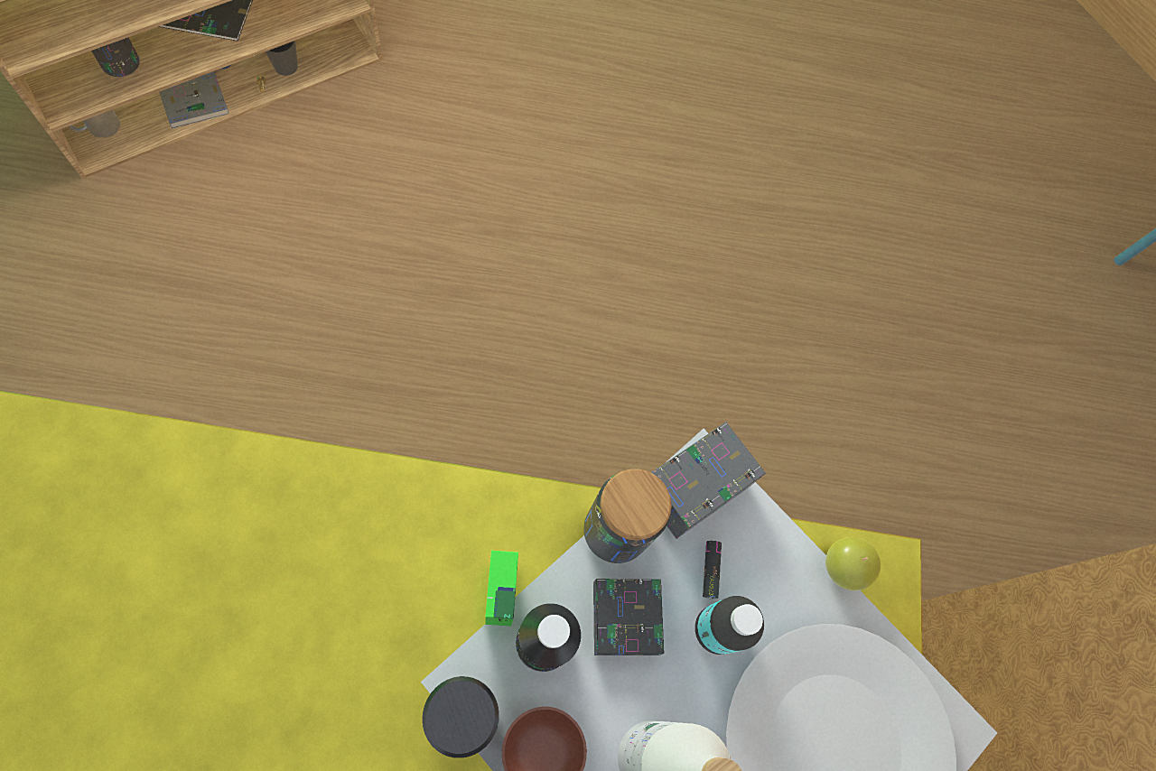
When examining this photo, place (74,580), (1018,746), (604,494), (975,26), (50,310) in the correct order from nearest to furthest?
(604,494), (74,580), (1018,746), (50,310), (975,26)

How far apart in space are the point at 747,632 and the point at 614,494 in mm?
195

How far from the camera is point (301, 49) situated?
2325mm

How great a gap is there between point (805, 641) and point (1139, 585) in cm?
39.2

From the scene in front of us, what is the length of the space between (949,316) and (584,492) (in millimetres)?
1599

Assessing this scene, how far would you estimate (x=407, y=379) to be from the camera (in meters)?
2.027

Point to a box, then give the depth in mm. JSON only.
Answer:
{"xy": [628, 617], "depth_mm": 946}

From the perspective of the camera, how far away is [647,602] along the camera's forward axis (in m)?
0.954

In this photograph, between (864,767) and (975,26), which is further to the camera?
(975,26)

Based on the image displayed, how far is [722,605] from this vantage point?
904 mm

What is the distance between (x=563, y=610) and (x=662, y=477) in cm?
20.3

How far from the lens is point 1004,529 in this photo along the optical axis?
80.63 inches

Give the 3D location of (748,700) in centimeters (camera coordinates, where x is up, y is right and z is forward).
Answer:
(-35.0, 18.9, 94.1)

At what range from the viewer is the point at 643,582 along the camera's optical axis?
961 mm

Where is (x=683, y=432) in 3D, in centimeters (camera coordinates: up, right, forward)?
(-11.5, 25.5, 205.1)

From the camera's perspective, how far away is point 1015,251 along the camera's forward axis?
234.3 centimetres

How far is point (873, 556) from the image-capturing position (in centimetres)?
97.4

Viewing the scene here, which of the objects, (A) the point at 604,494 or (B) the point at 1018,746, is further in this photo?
(B) the point at 1018,746
